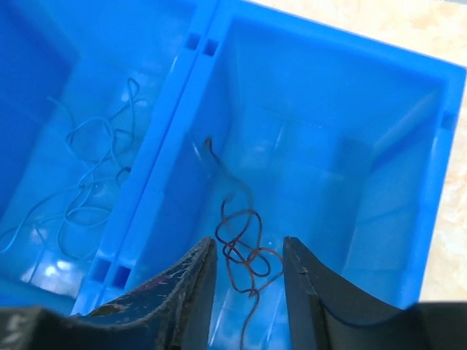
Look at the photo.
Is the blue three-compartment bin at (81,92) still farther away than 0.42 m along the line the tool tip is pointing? no
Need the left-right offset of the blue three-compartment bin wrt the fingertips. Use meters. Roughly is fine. 0.15 m to the left
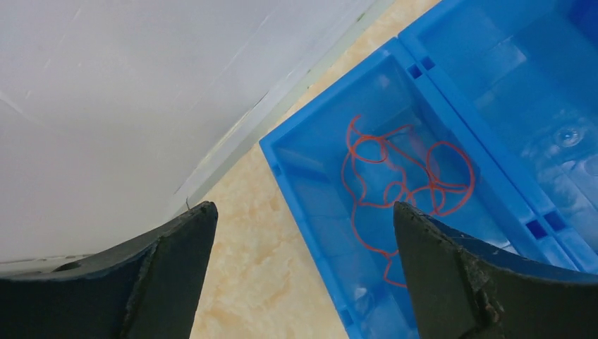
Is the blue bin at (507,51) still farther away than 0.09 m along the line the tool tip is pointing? yes
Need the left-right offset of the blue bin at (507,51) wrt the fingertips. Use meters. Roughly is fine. 0.20 m to the right
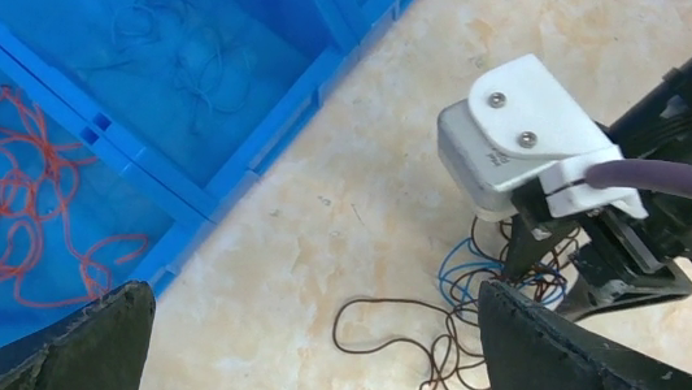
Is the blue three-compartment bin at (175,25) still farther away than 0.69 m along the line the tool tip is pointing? no
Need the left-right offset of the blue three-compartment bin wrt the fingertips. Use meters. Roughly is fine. 0.11 m to the left
